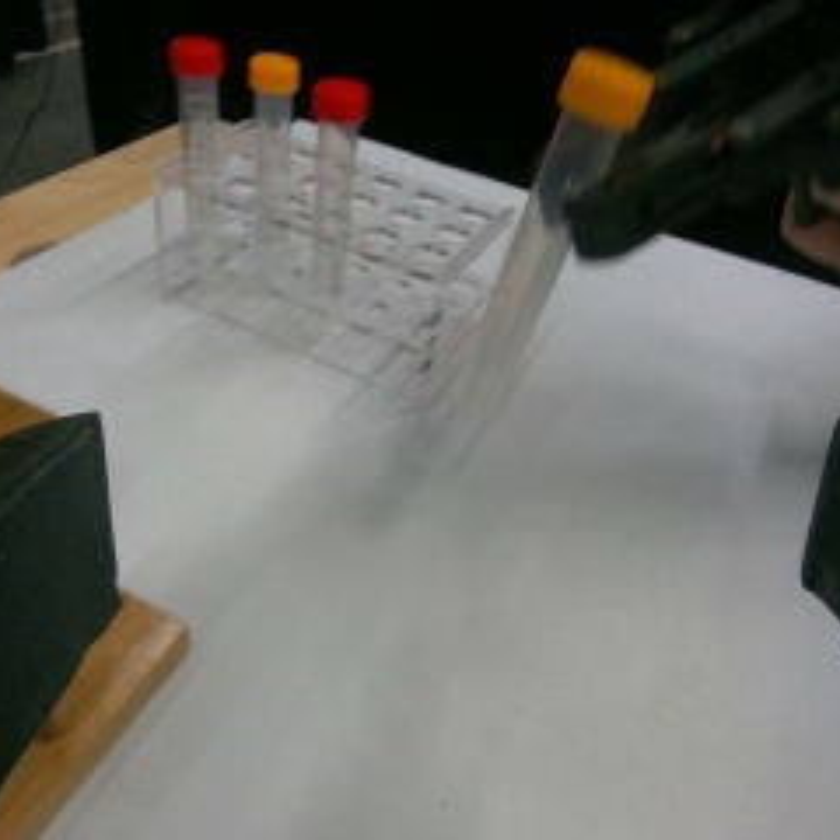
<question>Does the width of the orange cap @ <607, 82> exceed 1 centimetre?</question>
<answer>yes</answer>
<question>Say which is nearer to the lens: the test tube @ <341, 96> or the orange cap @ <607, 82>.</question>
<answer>the orange cap</answer>
